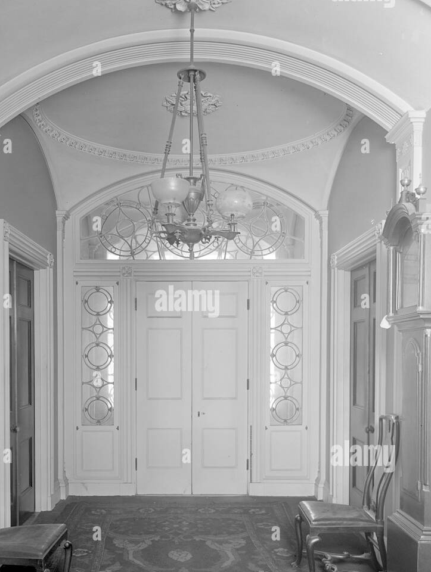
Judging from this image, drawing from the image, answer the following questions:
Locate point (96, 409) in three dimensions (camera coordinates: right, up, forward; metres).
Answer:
(-1.12, -1.17, 5.02)

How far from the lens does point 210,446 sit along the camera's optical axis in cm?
506

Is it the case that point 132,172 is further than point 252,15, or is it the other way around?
point 132,172

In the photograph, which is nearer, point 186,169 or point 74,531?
point 74,531

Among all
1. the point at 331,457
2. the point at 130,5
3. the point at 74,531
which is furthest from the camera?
the point at 331,457

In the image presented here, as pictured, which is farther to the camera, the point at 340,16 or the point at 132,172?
the point at 132,172

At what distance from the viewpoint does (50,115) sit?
4265mm

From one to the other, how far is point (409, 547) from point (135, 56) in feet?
9.23

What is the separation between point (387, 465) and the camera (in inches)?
116

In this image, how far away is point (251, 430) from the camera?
507 centimetres

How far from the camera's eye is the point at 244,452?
16.6 ft

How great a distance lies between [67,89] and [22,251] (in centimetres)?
117

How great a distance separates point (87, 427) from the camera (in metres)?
4.97

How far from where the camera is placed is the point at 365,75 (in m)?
3.03

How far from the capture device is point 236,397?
5.11m

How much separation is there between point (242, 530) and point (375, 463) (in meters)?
1.35

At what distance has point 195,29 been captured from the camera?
2.92 m

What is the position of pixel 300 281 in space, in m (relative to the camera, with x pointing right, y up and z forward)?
(0.79, 0.04, 5.21)

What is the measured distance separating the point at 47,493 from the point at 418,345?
3334 mm

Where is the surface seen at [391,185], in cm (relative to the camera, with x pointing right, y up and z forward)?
(106, 60, 341)

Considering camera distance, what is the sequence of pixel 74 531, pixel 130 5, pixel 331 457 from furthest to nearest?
pixel 331 457 > pixel 74 531 > pixel 130 5

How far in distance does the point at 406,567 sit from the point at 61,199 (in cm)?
397

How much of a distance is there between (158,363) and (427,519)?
311 centimetres
